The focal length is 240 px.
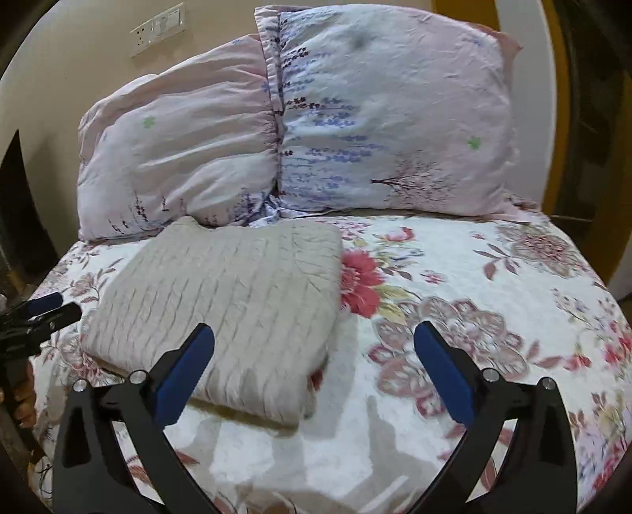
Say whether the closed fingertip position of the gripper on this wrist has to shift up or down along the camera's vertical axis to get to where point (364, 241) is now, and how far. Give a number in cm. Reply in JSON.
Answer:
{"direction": "up", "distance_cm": 5.7}

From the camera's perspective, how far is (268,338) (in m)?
0.147

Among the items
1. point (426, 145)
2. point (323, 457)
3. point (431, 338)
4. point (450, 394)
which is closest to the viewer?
point (450, 394)

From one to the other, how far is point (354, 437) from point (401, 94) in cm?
38.1

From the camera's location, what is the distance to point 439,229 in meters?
0.326

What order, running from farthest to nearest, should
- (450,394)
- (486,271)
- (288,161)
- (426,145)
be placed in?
(288,161) → (426,145) → (486,271) → (450,394)

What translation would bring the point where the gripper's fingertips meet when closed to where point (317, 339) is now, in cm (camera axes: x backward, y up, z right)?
(-1.2, -1.3, 0.0)

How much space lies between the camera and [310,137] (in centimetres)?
32.4

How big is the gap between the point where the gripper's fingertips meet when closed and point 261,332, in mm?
45

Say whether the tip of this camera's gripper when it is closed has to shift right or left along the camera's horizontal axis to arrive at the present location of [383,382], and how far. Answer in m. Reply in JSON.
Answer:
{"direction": "right", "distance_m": 0.049}

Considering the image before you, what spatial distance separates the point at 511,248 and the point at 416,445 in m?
0.310

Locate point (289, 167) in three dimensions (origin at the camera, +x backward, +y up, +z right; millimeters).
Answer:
(-355, 138, -40)

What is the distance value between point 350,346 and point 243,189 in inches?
10.72

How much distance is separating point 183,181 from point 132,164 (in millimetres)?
109

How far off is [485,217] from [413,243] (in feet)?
0.583

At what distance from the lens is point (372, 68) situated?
0.258 meters

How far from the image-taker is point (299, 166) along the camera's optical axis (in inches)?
13.68

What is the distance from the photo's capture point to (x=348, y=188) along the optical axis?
1.134ft

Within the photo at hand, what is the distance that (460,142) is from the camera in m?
0.278

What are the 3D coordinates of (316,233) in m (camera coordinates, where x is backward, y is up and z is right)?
(-0.247, 0.024, 0.002)

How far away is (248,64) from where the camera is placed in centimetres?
28.6

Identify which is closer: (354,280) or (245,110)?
(354,280)

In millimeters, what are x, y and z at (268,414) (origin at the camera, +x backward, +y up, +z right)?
(-109, -84, -25)

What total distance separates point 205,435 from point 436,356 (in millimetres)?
159

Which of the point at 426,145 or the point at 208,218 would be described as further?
the point at 208,218

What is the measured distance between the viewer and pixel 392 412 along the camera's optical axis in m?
0.136

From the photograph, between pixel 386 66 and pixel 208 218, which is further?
pixel 208 218
